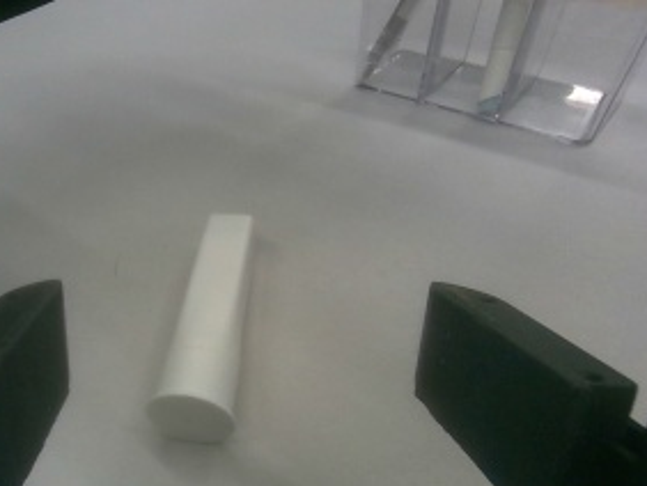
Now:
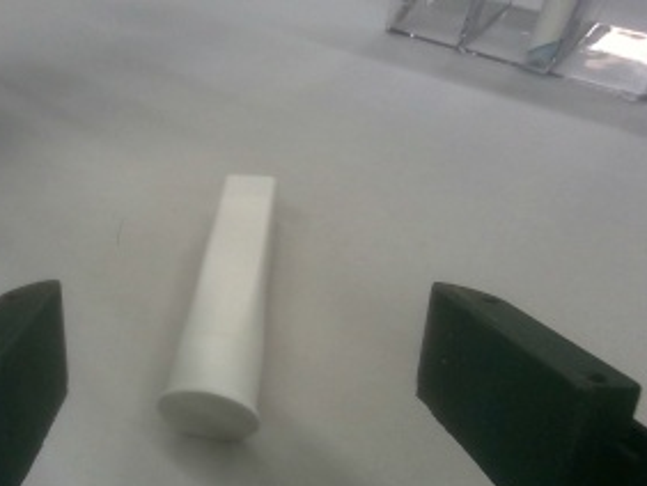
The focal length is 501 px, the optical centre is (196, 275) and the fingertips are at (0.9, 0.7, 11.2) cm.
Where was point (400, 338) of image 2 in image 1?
[365, 352]
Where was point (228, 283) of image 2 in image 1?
[209, 305]
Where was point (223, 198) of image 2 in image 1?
[206, 234]
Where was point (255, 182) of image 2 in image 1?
[235, 219]
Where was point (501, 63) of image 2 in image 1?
[456, 113]
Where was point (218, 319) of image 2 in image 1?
[201, 334]
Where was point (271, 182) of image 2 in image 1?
[249, 219]
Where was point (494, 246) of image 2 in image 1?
[448, 271]
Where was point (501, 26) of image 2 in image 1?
[456, 81]
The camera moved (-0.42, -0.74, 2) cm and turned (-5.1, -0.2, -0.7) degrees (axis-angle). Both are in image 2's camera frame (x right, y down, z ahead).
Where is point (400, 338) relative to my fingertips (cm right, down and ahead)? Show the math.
Match in image 1: (365, 352)
Lens distortion: small
With the camera's turn undone = (365, 352) rotated by (5.1, 0.2, 0.7) degrees = (365, 309)
Disparity in x = 365 - 400 = -35 px
Pixels from centre = 365 - 196 = 169 px
Depth = (focal length * move right - pixels from centre * move ahead) / disparity = (501 * (-0.42) - 169 * 2) / (-35) = (-210.42 - 338) / (-35) = -548.42 / (-35) = 15.7 cm
Right of the camera = (x - centre x) * depth / focal length = (400 - 196) * 15.7 / 501 = 6.4 cm
Down from the camera = (y - centre y) * depth / focal length = (338 - 275) * 15.7 / 501 = 2.0 cm
Offset = (right, down, depth) - fingertips = (6.4, 2.0, 15.7) - (0.9, 0.7, 11.2) = (5.5, 1.3, 4.5) cm
Between the fingers? no
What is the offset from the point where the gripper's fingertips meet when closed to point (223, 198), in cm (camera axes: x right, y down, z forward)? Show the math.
Match in image 1: (206, 234)
Lens distortion: small
With the camera's turn undone = (206, 234) rotated by (5.1, 0.2, 0.7) degrees = (209, 189)
Disparity in x = 209 - 223 = -14 px
Pixels from centre = 209 - 196 = 13 px
Depth = (focal length * move right - pixels from centre * move ahead) / disparity = (501 * (-0.42) - 13 * 2) / (-14) = (-210.42 - 26) / (-14) = -236.42 / (-14) = 16.9 cm
Right of the camera = (x - centre x) * depth / focal length = (223 - 196) * 16.9 / 501 = 0.9 cm
Down from the camera = (y - centre y) * depth / focal length = (198 - 275) * 16.9 / 501 = -2.6 cm
Offset = (right, down, depth) - fingertips = (0.9, -2.6, 16.9) - (0.9, 0.7, 11.2) = (0.0, -3.3, 5.7) cm
Between the fingers? no
